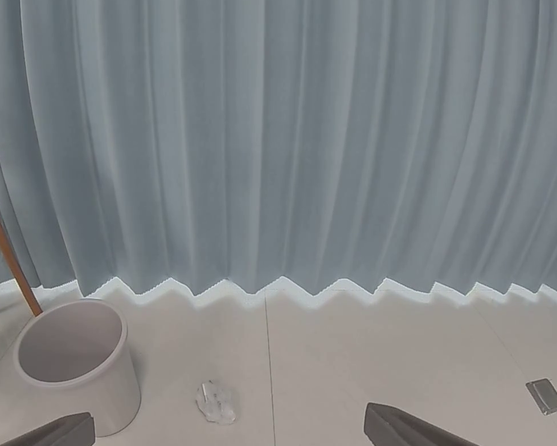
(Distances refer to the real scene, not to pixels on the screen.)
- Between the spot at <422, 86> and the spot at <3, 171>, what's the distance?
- The actual distance between the spot at <422, 86> and the spot at <3, 171> is close to 116 centimeters.
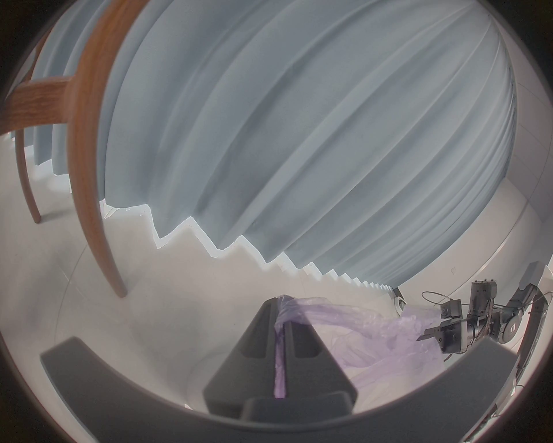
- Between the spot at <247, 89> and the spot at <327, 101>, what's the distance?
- The actual distance between the spot at <247, 89> and the spot at <327, 101> is close to 16 centimeters.
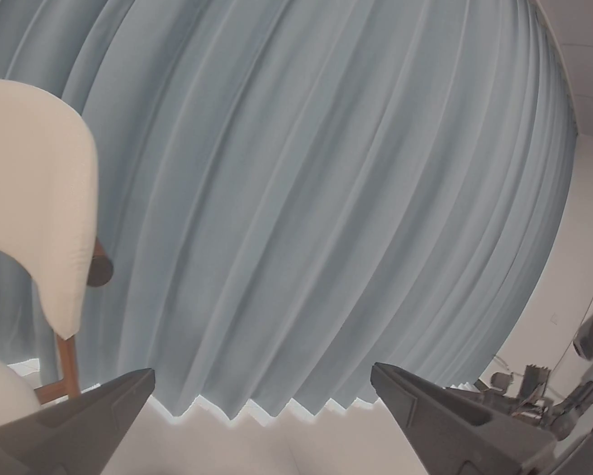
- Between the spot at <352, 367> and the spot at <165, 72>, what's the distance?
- The actual distance between the spot at <352, 367> and the spot at <165, 72> is close to 103 centimeters.
